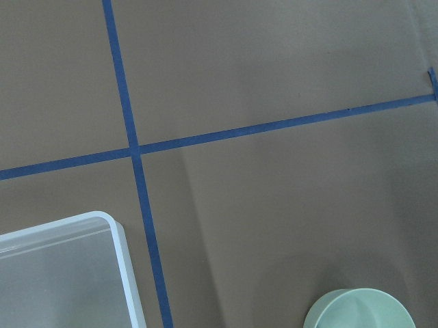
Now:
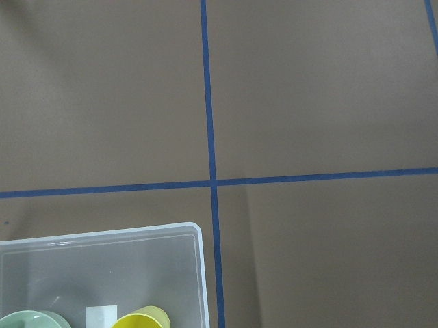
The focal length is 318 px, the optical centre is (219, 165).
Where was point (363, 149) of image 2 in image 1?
[324, 85]
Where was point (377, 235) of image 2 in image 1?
[353, 190]
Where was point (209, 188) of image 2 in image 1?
[129, 158]
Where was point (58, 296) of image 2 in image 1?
out of view
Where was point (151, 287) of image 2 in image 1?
[60, 314]
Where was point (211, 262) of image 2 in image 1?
[146, 262]
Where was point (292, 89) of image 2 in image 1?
[227, 13]
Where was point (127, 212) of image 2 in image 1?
[7, 211]
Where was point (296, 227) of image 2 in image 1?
[255, 195]
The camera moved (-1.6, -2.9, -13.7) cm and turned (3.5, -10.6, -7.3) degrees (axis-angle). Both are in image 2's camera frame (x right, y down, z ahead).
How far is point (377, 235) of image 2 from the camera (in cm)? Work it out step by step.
Same point in image 1: (353, 190)
Lens distortion: small
Without the rotation = (353, 190) rotated by (-3.5, 10.6, 7.3) degrees = (424, 236)
Parallax in x = 424 - 377 = 47 px
Pixels from centre = 424 - 219 = 205 px
Depth = (focal length · move right - pixels from centre · move ahead) / parallax = (318 · (-1.6) - 205 · (-13.7)) / 47 = (-508.8 - (-2808.5)) / 47 = 2299.7 / 47 = 48.9 cm
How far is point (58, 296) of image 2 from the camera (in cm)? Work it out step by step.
Same point in image 1: out of view, so can't triangulate
Depth by eye ≈ 46.5 cm
